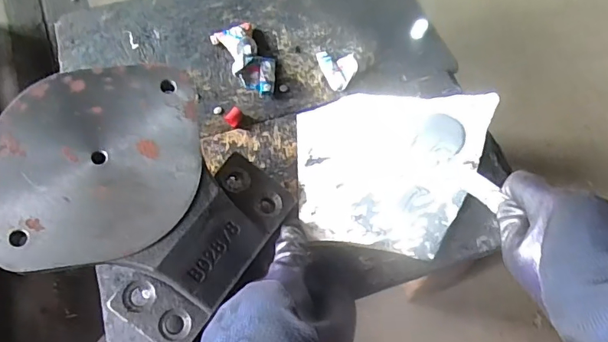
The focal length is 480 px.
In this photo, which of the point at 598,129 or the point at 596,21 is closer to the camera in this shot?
the point at 598,129

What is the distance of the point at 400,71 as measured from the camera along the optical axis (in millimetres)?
458

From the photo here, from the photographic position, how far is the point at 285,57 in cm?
46.0

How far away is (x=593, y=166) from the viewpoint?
0.75 m

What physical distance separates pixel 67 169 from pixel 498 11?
841mm

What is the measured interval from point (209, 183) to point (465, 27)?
71.6 cm

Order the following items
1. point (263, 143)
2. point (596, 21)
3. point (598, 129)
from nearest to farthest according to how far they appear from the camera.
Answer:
point (263, 143)
point (598, 129)
point (596, 21)

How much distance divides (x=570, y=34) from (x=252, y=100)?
71.7cm

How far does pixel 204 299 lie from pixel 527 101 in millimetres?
688

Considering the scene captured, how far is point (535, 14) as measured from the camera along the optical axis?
2.967 ft

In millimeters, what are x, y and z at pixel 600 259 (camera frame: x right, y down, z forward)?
(178, 53, 290)

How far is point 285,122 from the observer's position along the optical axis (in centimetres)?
43.0

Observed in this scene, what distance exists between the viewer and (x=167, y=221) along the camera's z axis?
0.33 meters

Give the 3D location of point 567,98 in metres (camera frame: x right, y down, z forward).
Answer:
(0.446, -0.123, 0.816)

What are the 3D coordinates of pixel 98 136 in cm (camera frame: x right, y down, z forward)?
(-14.0, -2.4, 32.8)

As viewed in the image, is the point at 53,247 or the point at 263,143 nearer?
the point at 53,247

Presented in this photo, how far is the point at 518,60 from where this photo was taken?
86.1cm

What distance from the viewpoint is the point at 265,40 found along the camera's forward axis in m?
0.47

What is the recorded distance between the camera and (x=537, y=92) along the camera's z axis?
82.8cm

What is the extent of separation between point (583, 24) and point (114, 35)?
0.83 m

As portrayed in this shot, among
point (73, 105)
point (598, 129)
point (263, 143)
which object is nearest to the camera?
point (73, 105)

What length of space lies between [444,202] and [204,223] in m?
0.19

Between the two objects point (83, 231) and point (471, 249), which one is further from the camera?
point (471, 249)
